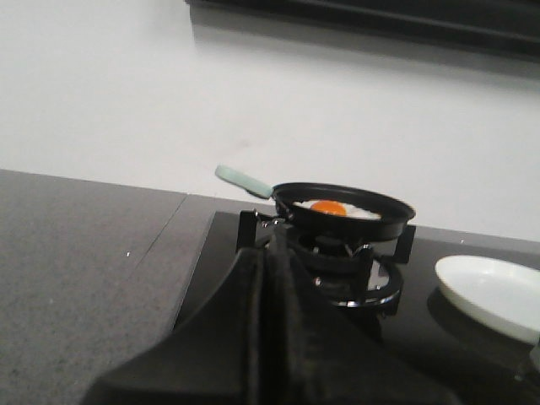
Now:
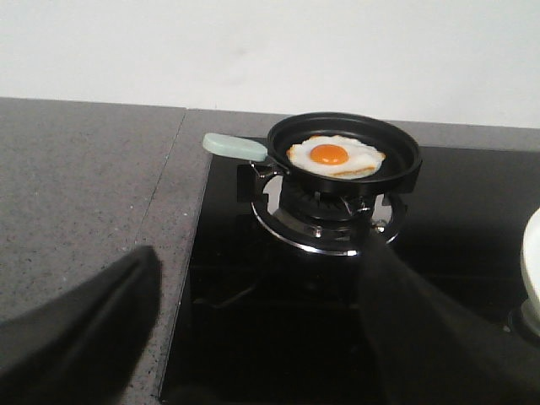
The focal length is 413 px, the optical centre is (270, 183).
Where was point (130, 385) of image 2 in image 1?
hidden
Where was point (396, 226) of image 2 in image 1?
[395, 287]
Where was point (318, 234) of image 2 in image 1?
[317, 282]
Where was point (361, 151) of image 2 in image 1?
[359, 210]
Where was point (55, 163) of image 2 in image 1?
[55, 217]
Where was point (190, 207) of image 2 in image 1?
[186, 260]
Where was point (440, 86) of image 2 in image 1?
[423, 189]
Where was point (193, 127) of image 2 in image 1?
[193, 206]
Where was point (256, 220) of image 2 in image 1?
hidden
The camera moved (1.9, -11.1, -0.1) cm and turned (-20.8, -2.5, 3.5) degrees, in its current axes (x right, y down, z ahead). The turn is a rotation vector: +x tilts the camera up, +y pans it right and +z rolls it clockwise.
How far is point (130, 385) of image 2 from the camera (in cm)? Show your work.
Match in image 1: hidden, so can't triangulate
Depth by eye ~ 29.9 cm
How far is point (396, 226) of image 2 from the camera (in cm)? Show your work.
Match in image 1: (395, 287)
Lens distortion: small
Corrected for the turn = (395, 287) rotated by (20.8, 2.5, -3.5) degrees = (414, 127)
Disparity in y = 127 - 226 = -99 px
Pixels from centre = 127 - 183 = -56 px
Depth = (focal length * move down - pixels from centre * move ahead) / disparity = (413 * (-11.1) - (-56) * (-0.1)) / (-99) = (-4584.3 - 5.6) / (-99) = -4589.9 / (-99) = 46.4 cm
